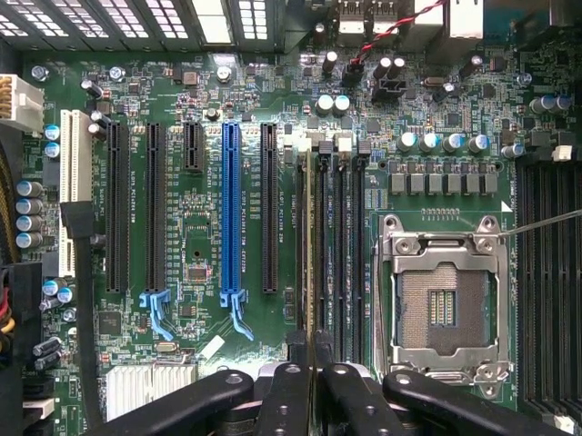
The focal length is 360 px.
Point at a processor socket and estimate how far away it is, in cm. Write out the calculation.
Pixel: (446, 300)
Edge pixels: (391, 307), (507, 305)
Size in pixels = sqrt((507 - 391)^2 + (307 - 305)^2) = 116 px
Physical size: about 6.6 cm
Distance = focal length * physical size / size in pixels = 360 * 6.6 / 116 = 20.5 cm
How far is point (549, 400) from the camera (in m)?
0.20
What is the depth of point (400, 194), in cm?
19.9
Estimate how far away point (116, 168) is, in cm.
18.8
